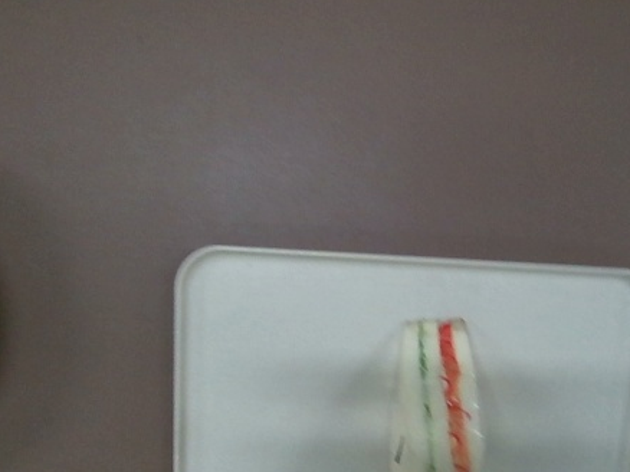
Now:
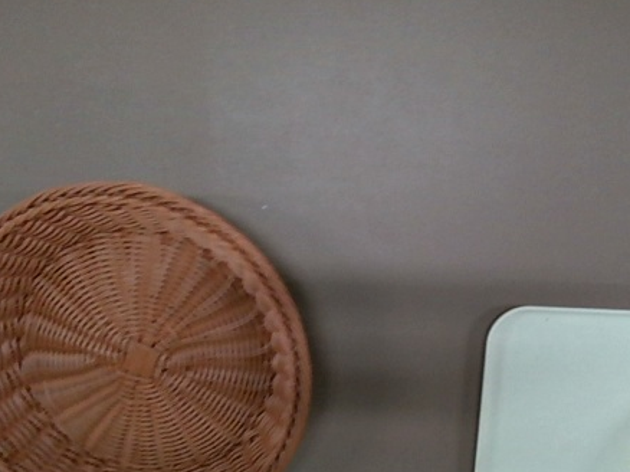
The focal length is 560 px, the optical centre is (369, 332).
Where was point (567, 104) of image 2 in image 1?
[249, 23]
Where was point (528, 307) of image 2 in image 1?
[223, 247]
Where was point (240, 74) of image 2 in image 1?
out of view
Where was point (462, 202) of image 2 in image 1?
[142, 130]
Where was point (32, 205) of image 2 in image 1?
out of view
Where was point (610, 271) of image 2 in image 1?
[314, 209]
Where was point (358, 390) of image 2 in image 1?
[39, 345]
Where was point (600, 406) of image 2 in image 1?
[318, 367]
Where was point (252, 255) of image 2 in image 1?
out of view
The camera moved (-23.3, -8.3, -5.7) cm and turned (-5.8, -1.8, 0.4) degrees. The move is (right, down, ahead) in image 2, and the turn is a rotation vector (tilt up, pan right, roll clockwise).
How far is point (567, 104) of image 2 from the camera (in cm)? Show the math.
Same point in image 1: (249, 23)
Lens distortion: small
Corrected for the turn = (249, 23) rotated by (5.8, 1.8, -0.4) degrees = (258, -52)
Parallax in x = 258 - 567 = -309 px
Pixels from centre = 258 - 369 = -111 px
Depth = (focal length × move right - pixels from centre × move ahead) / parallax = (560 × (-23.3) - (-111) × (-5.7)) / (-309) = (-13048 - 632.7) / (-309) = -13680.7 / (-309) = 44.3 cm
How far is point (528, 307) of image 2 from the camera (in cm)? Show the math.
Same point in image 1: (223, 247)
Lens distortion: small
Corrected for the turn = (223, 247) rotated by (5.8, 1.8, -0.4) degrees = (238, 190)
Parallax in x = 238 - 528 = -290 px
Pixels from centre = 238 - 369 = -131 px
Depth = (focal length × move right - pixels from centre × move ahead) / parallax = (560 × (-23.3) - (-131) × (-5.7)) / (-290) = (-13048 - 746.7) / (-290) = -13794.7 / (-290) = 47.6 cm
